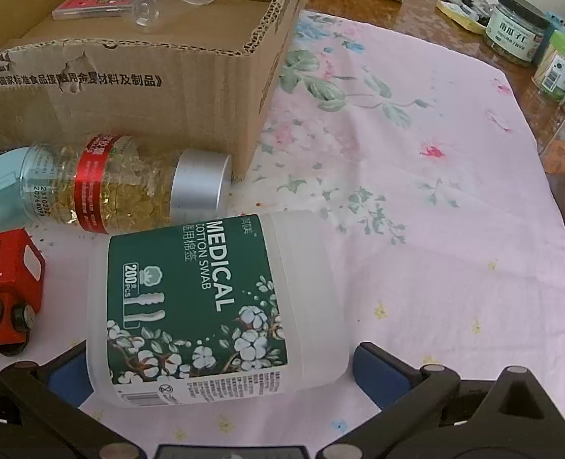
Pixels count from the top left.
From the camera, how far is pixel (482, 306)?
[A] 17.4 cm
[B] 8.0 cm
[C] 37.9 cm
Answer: [A] 17.4 cm
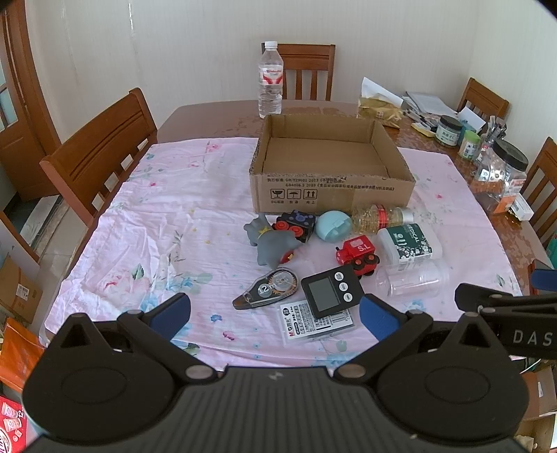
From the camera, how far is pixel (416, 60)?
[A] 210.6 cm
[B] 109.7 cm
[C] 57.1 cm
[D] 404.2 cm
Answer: [B] 109.7 cm
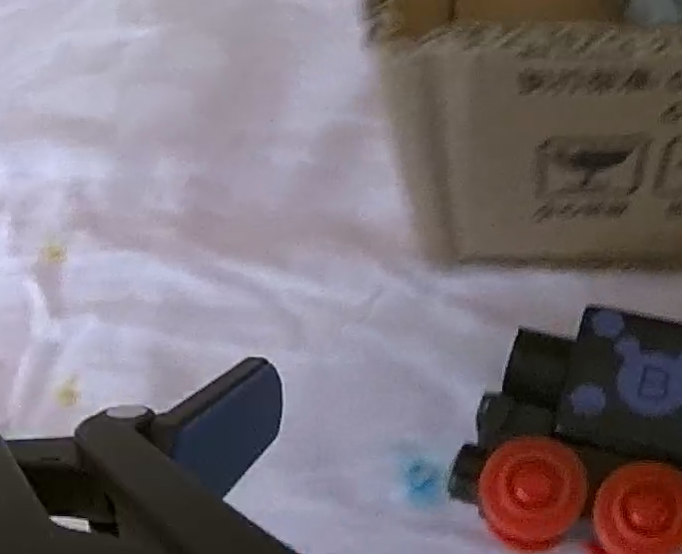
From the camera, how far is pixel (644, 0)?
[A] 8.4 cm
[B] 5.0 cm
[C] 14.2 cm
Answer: [C] 14.2 cm
